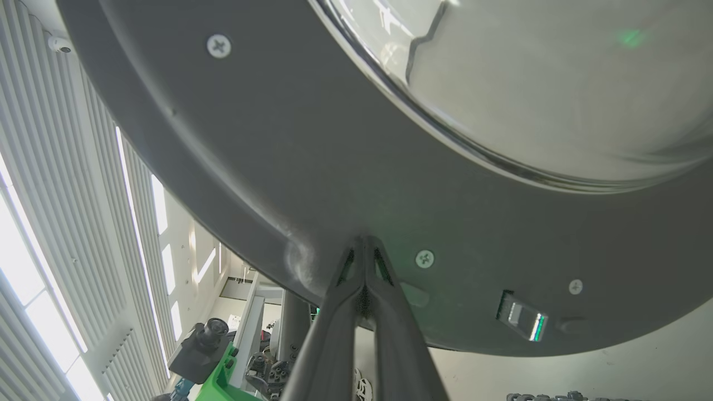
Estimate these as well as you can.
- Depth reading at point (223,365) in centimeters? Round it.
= 19
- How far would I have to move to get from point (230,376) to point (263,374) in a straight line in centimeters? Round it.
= 2
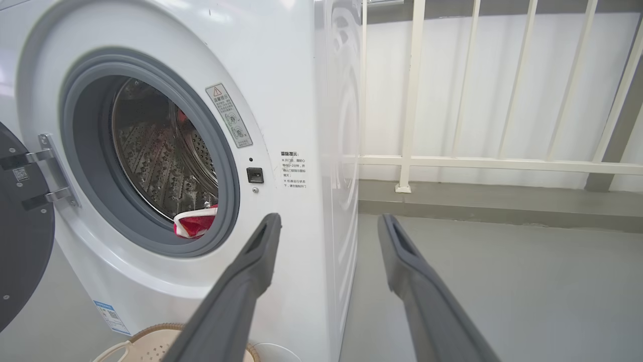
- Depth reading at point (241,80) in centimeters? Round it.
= 27
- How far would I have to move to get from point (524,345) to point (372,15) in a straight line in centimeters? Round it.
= 124
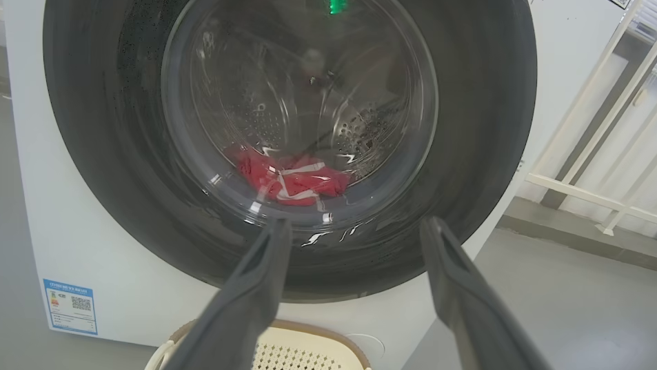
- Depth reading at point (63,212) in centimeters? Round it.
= 43
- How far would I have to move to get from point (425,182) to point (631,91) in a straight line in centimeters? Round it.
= 153
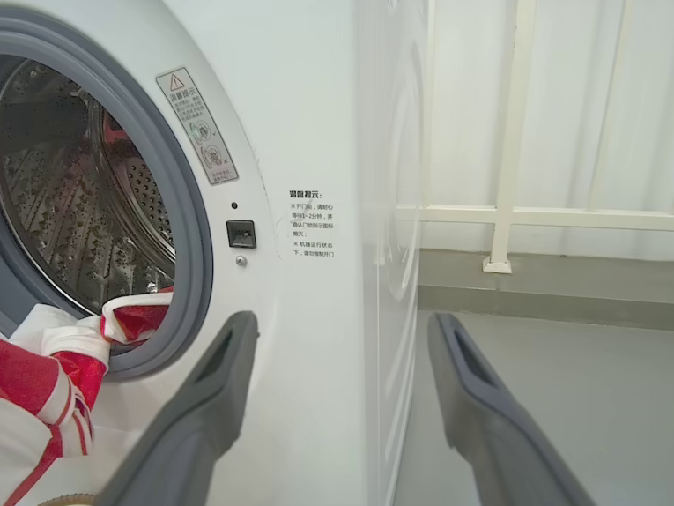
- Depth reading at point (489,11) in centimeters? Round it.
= 107
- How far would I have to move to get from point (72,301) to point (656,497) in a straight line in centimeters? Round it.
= 86
